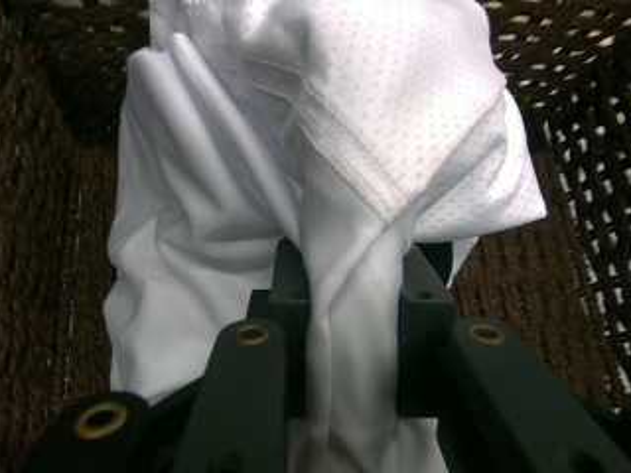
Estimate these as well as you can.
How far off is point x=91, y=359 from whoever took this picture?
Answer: About 18.0 centimeters.
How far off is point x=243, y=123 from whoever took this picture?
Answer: About 9.0 centimeters.
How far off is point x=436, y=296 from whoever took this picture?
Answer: About 7.5 centimeters.
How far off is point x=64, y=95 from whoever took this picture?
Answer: About 18.6 centimeters.
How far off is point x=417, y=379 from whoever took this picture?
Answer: About 7.6 centimeters.
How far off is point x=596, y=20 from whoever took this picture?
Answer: About 18.4 centimeters.
